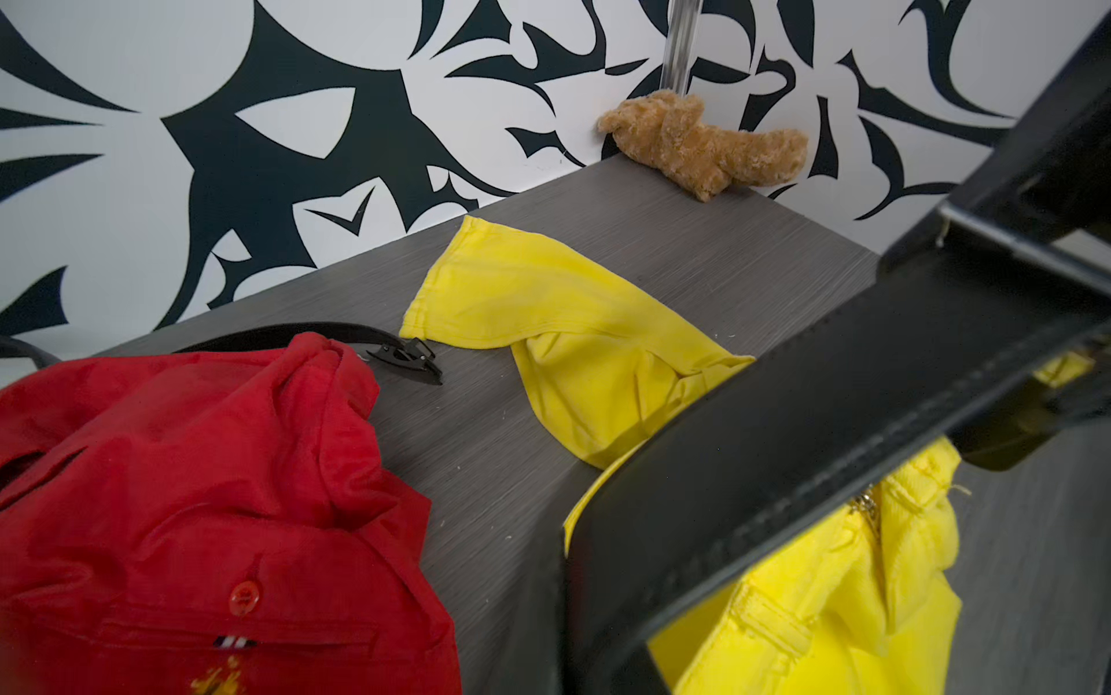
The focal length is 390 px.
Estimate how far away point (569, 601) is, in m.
0.069
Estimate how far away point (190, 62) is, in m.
0.355
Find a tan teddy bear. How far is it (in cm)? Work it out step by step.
Position in the image: (703, 155)
Endpoints: (603, 114), (789, 179)
Apparent size = sqrt((789 - 603)**2 + (179 - 114)**2) = 197 px
Physical size ~ 30.9 cm
Distance from the camera = focal length * physical size / apparent size = 390 * 30.9 / 197 = 61.2 cm
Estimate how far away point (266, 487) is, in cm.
22.1
